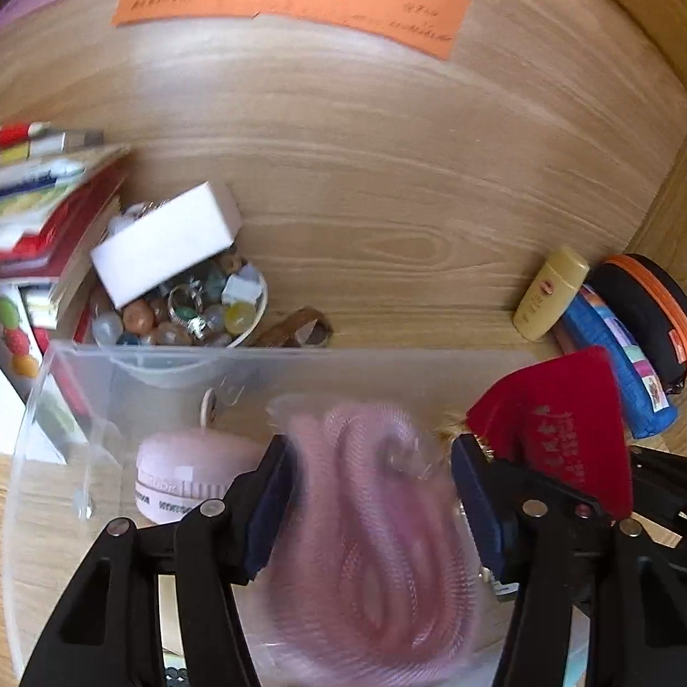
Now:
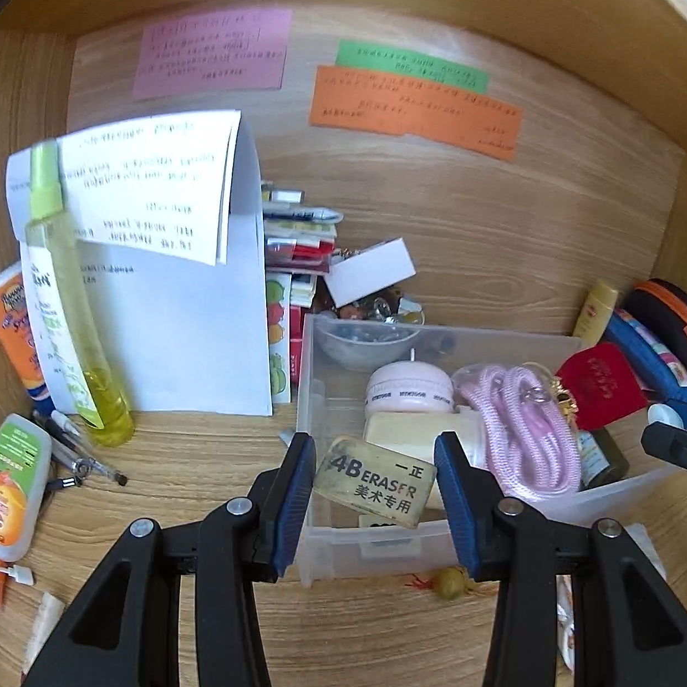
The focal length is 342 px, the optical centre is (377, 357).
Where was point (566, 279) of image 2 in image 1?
[516, 239]
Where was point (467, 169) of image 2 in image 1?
[365, 64]
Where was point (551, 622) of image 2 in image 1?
on the gripper
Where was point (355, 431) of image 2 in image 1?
hidden
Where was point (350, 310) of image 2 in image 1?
[136, 310]
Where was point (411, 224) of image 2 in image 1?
[264, 152]
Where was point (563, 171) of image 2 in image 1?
[531, 88]
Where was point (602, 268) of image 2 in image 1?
[571, 229]
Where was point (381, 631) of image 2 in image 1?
out of view
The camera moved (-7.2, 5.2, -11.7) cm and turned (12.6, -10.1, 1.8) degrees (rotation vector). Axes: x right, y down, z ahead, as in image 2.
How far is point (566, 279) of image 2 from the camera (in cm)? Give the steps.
In image 1: (516, 239)
Lens distortion: too large to triangulate
Depth by eye: about 39.7 cm
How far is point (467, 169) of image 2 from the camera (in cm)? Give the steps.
In image 1: (365, 64)
Lens distortion: too large to triangulate
Depth by eye: about 29.8 cm
